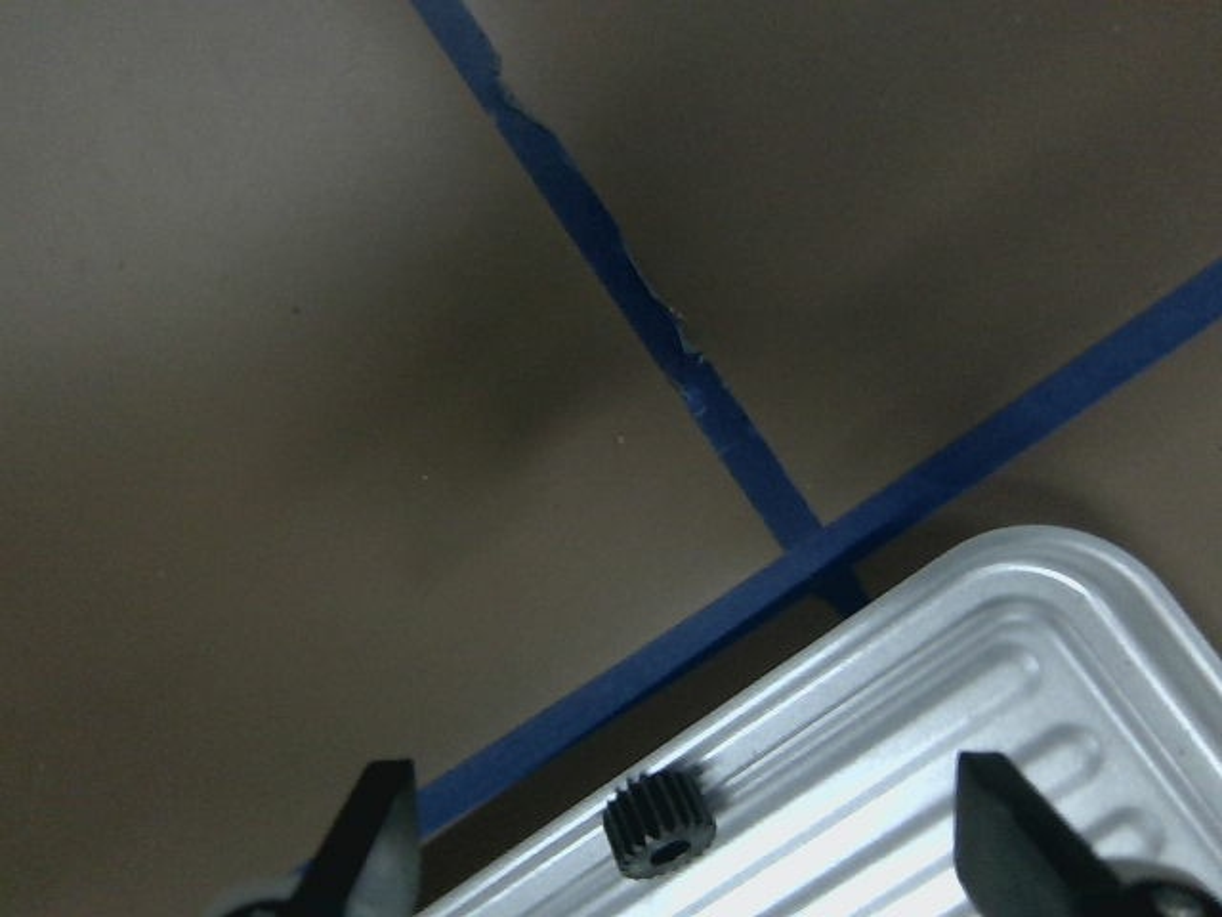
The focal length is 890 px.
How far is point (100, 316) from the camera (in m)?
0.221
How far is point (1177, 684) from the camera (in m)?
0.178
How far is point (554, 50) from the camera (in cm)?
20.3
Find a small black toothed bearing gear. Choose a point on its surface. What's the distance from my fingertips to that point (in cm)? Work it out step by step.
Where the fingertips would meet: at (680, 778), depth ≈ 16.0 cm
Small black toothed bearing gear: at (659, 826), depth ≈ 18.1 cm
Ahead = object depth − fingertip depth = 18.1 − 16.0 = 2.1 cm
Right of the fingertips ≈ -0.3 cm
Down from the fingertips ≈ 1.7 cm
Total distance = √(ahead² + right² + down²) = √(2.1² + (-0.3)² + 1.7²) = 2.7 cm
